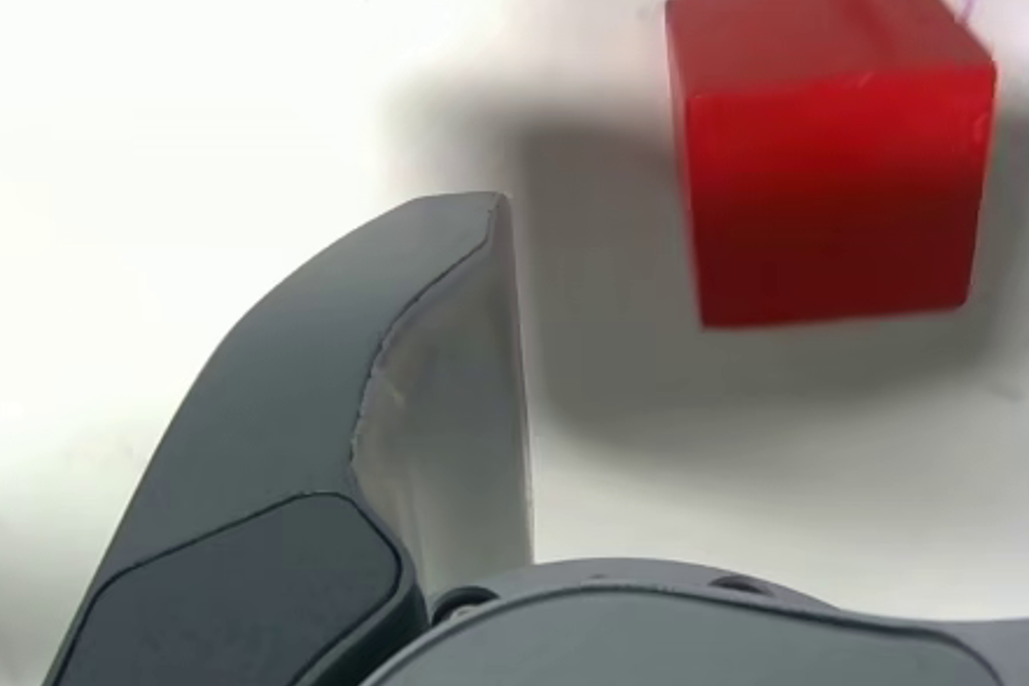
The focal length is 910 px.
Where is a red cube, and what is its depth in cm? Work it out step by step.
Pixel: (836, 96)
Edge pixels: (679, 160), (990, 131)
Size in pixels = √((990 - 679)² + (160 - 131)²) = 312 px
Physical size ≈ 4.1 cm
Depth = focal length × physical size / size in pixels = 910 × 4.1 / 312 = 12.0 cm
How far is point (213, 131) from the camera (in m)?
0.174
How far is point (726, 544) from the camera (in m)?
0.232
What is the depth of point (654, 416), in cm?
20.8
